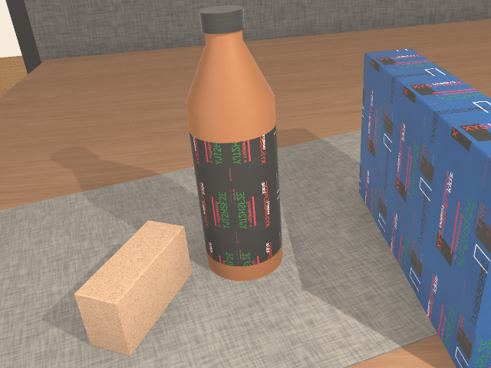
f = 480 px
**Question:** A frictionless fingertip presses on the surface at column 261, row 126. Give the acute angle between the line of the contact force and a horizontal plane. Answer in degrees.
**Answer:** Around 0°.

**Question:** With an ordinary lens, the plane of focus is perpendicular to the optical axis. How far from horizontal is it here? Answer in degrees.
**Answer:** Around 61°.

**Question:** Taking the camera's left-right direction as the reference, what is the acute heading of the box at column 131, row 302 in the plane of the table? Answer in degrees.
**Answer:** Around 68°.

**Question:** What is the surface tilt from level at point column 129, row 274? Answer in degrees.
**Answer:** Around 0°.

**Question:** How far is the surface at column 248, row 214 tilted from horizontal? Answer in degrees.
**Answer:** Around 90°.

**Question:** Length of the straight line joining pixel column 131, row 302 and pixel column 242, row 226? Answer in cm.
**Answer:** Around 9.8 centimeters.

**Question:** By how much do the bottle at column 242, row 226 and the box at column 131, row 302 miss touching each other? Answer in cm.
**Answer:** Around 1.6 centimeters.

